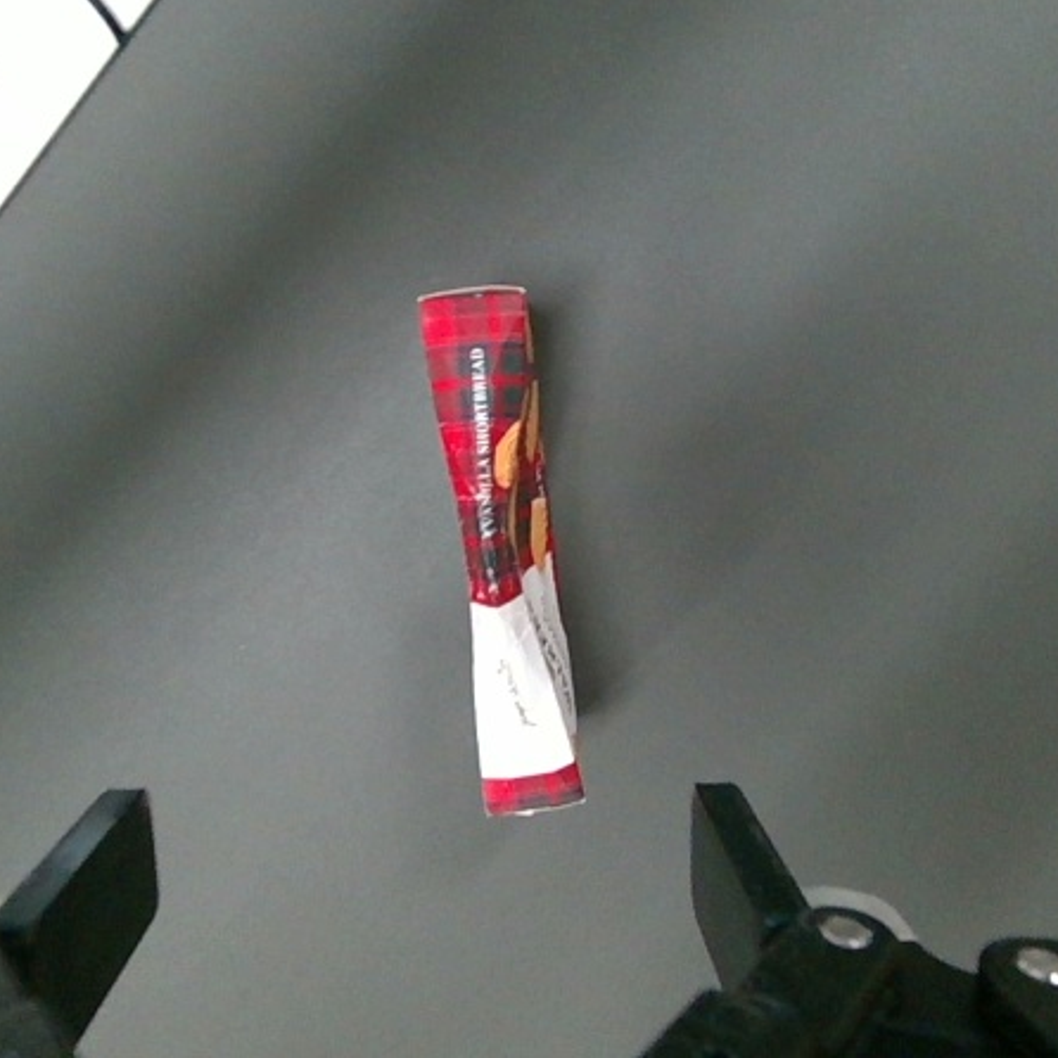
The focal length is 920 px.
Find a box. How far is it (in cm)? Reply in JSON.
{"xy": [506, 551], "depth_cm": 35.7}
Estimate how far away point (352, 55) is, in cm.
43.4
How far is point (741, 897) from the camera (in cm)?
11.6
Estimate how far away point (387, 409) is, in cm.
45.4
